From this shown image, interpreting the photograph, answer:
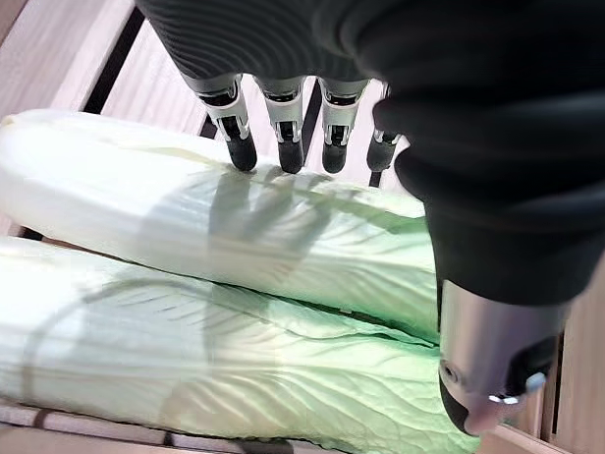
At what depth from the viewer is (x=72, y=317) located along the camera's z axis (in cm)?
15.8

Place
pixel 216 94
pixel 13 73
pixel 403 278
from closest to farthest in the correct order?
pixel 216 94 → pixel 403 278 → pixel 13 73

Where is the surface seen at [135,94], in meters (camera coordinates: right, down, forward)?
(-0.133, -0.105, 0.257)

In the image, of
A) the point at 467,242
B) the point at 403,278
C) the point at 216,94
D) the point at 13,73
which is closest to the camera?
the point at 467,242

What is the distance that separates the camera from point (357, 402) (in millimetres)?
143

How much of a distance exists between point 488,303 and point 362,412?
10.8 centimetres

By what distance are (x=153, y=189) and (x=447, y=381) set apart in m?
0.152

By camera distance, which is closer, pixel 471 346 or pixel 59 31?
pixel 471 346

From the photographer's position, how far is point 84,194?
0.499 feet

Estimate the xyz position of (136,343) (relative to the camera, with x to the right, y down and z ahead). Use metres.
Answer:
(-0.084, 0.059, 0.156)

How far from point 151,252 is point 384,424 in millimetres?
145

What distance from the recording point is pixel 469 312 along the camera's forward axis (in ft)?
0.229

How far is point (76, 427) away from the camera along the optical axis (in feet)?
0.410

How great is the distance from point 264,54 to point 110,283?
0.146 meters

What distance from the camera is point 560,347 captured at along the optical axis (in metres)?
0.240

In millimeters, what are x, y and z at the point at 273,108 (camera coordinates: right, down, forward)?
(-13, -53, 144)

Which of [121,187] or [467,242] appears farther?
[121,187]

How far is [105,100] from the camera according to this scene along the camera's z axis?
248 millimetres

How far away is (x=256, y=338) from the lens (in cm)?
16.0

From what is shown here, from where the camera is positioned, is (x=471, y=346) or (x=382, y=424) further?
(x=382, y=424)

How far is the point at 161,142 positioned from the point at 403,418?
7.62 inches

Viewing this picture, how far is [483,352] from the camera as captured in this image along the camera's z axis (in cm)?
7.0

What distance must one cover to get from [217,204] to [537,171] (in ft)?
0.469
